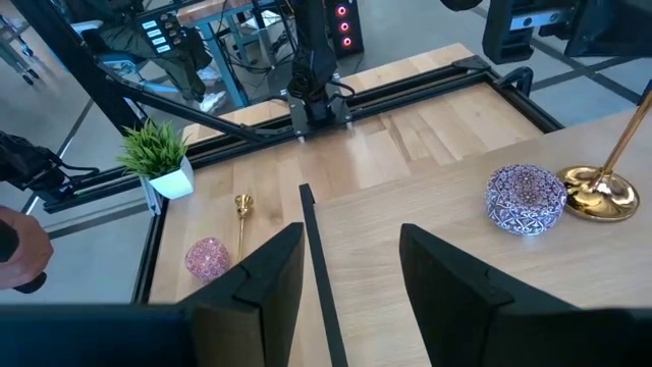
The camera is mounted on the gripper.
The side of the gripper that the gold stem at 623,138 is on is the right.
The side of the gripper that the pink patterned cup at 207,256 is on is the left.
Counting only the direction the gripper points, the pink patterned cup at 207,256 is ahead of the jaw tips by 13 in.
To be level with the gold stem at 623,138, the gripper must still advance 6 in.
